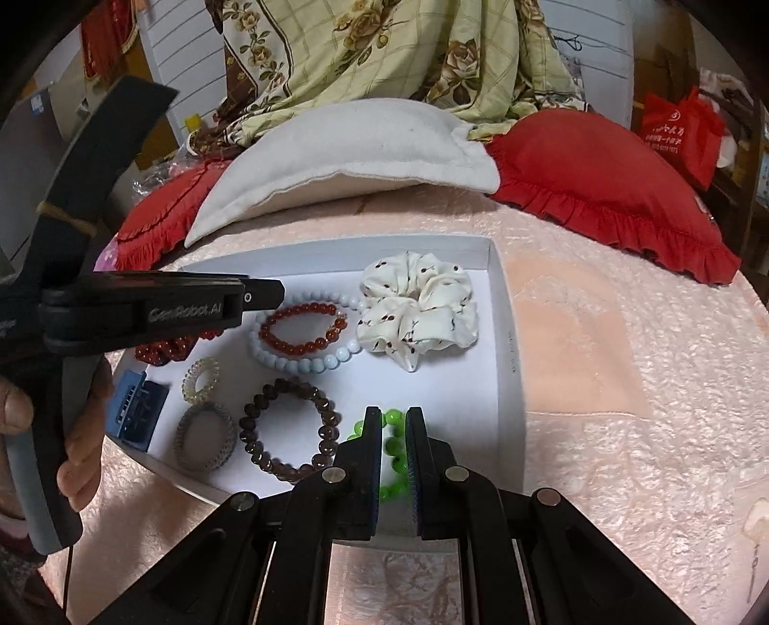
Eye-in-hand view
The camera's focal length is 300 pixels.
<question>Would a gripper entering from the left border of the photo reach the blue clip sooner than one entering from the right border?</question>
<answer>yes</answer>
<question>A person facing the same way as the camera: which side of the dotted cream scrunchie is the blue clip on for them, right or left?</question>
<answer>left</answer>
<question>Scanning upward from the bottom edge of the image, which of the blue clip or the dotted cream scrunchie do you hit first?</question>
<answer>the blue clip</answer>
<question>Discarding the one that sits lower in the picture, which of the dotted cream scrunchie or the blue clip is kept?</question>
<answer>the dotted cream scrunchie</answer>
